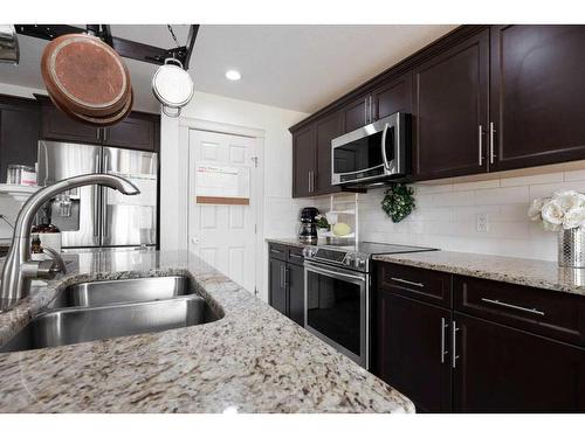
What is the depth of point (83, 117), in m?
1.014
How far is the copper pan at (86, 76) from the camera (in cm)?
93.1
